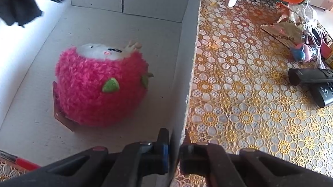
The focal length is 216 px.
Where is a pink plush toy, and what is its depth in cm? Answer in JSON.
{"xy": [101, 85], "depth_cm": 16.8}
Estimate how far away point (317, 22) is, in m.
0.396
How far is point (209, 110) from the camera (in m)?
0.267
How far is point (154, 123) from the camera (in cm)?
24.1
